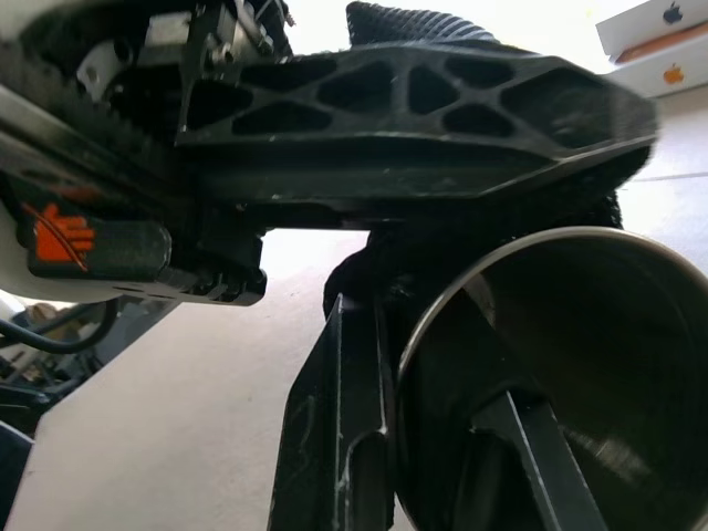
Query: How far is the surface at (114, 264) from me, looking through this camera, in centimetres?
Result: 7.1
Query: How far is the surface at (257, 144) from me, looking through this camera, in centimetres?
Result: 6.5
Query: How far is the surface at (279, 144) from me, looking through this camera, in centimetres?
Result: 6.3
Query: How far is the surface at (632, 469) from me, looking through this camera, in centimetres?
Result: 9.1
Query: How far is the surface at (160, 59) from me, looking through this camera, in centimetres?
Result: 7.5
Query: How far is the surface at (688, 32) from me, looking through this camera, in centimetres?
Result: 27.3
